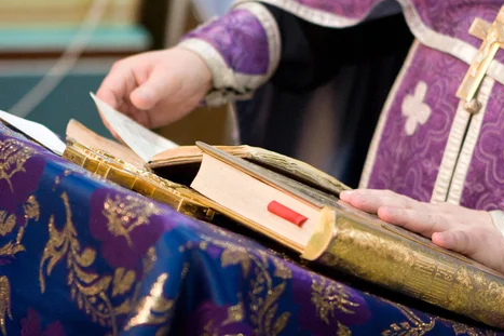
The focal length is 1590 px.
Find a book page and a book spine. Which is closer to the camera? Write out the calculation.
Book page: pixel (134, 132), depth ≈ 173.4 cm
Book spine: pixel (423, 273), depth ≈ 143.5 cm
Comparison: 143.5 < 173.4
Closer to the camera: book spine
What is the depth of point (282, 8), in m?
2.03
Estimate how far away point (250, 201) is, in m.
1.43
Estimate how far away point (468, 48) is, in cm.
187.1
